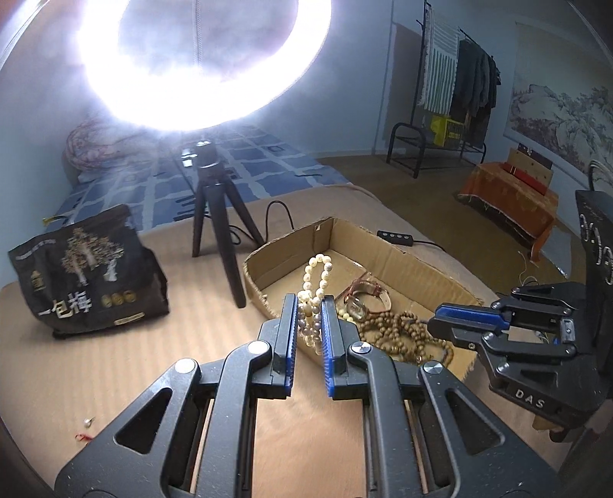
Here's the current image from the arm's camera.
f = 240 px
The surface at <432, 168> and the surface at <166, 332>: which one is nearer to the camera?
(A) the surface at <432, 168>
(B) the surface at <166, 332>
(B) the surface at <166, 332>
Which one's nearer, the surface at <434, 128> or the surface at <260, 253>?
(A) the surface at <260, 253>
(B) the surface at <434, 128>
(A) the surface at <260, 253>
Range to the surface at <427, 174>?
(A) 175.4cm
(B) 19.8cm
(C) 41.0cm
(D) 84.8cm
(A) 175.4cm
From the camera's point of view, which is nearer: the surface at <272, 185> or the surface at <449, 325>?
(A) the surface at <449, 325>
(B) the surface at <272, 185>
(A) the surface at <449, 325>
